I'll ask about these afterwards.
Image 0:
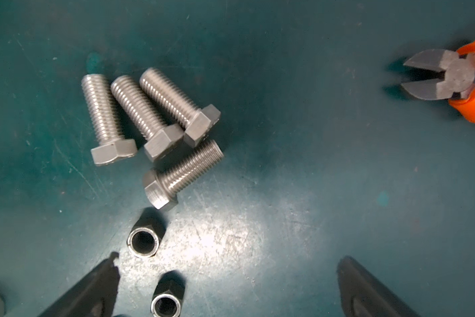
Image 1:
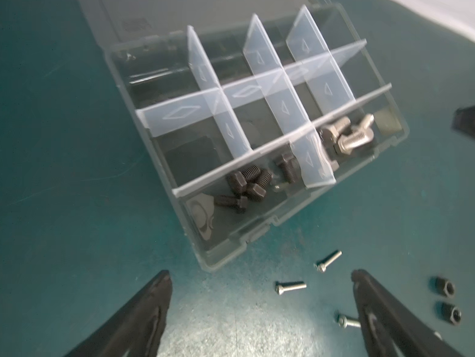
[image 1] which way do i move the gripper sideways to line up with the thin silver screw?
right
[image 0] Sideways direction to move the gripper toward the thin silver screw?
left
